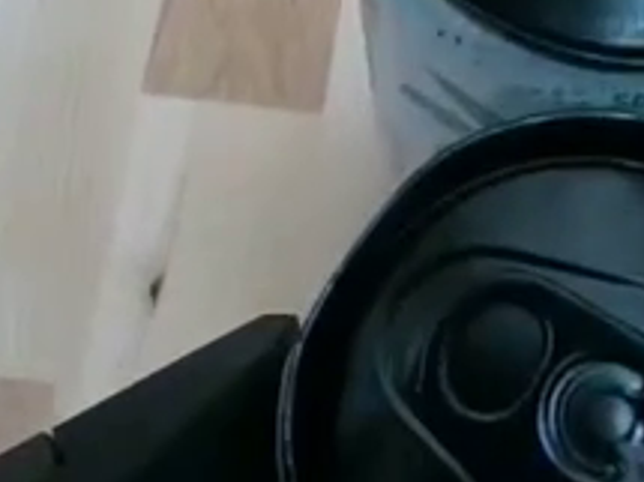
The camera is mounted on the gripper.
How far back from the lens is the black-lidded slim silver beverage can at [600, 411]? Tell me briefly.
Roughly 8.5 cm from the viewpoint.
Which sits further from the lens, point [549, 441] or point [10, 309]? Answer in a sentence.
Point [10, 309] is further away.
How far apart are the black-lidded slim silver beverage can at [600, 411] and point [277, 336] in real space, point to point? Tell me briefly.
approx 3.4 cm
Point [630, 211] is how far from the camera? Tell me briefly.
Approximately 9.1 cm.
